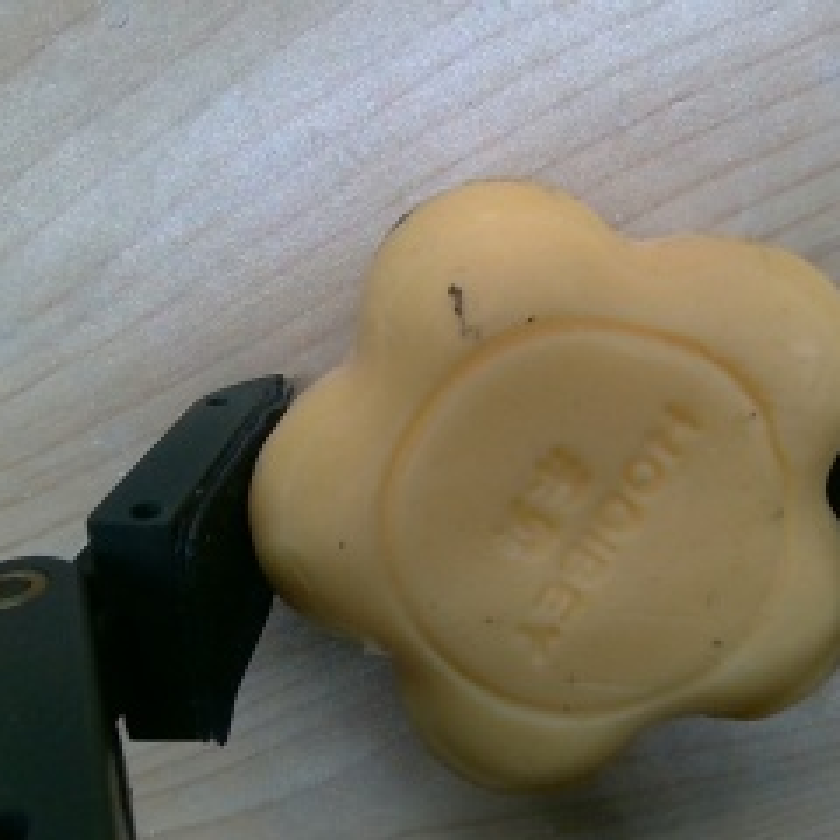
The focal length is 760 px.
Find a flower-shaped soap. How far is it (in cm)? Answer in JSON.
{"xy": [540, 516], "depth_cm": 6.4}
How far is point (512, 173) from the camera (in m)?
0.095
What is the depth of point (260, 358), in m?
0.100
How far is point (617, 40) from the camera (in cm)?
9.2
